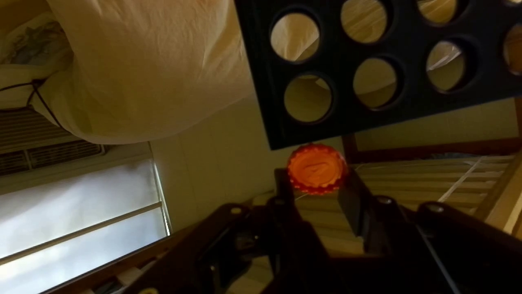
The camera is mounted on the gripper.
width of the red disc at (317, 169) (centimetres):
3.2
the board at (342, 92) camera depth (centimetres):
14.7
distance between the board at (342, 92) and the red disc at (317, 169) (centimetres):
4.1
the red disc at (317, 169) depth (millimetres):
156
